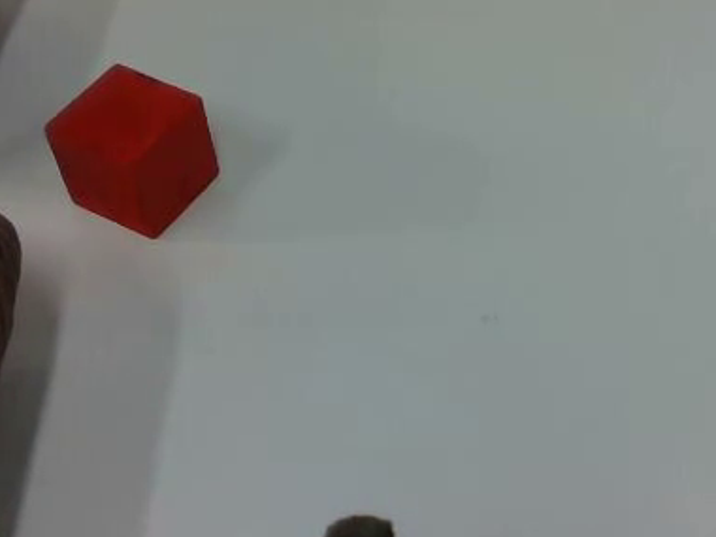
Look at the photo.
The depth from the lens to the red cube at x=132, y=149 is 504 millimetres.
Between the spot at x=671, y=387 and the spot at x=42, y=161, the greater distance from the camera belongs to the spot at x=42, y=161.
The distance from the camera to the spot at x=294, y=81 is 597 millimetres.
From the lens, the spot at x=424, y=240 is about 518 millimetres away.
